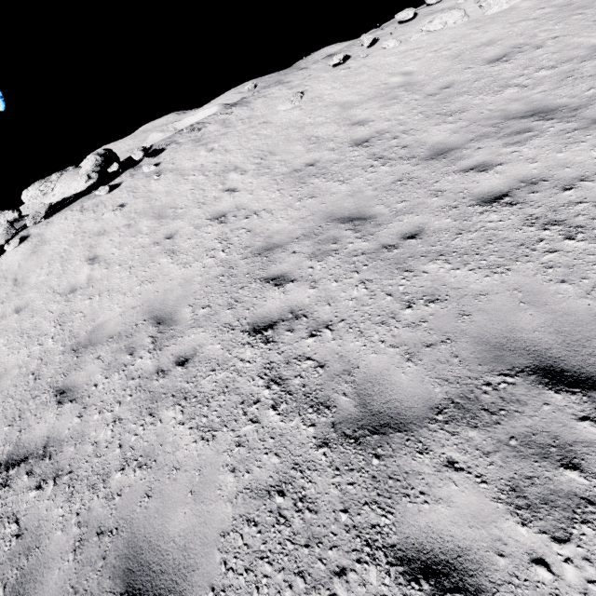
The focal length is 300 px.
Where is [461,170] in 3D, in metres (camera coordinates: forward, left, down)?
(5.50, -3.02, -2.35)

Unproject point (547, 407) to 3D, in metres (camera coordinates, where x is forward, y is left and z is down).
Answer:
(2.50, -2.09, 0.92)

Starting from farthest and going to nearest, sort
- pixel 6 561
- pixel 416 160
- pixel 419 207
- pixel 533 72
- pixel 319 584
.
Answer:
1. pixel 533 72
2. pixel 416 160
3. pixel 419 207
4. pixel 6 561
5. pixel 319 584

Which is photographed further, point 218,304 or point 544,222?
point 218,304

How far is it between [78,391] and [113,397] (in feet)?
2.87

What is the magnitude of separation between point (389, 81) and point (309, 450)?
10.7 m

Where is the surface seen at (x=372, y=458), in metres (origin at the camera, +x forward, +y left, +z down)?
(2.73, -0.68, 1.47)

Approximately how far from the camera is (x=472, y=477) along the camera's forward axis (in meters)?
2.35

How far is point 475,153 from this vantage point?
5715mm

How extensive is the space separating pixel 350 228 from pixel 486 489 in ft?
14.2

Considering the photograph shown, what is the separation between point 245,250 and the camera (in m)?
6.42

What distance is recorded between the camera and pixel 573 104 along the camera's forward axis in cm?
552

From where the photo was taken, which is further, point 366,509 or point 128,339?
point 128,339

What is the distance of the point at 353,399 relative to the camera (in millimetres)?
3213

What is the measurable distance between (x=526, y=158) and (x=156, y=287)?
740 centimetres

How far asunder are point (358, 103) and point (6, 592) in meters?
11.8

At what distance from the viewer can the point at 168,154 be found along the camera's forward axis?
11.6 m

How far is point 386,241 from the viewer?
193 inches

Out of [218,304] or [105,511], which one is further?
[218,304]

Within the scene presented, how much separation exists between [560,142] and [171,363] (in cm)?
729

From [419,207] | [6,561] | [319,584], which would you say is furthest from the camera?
[419,207]

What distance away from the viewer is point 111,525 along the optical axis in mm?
3229

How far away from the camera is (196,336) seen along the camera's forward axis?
16.2ft
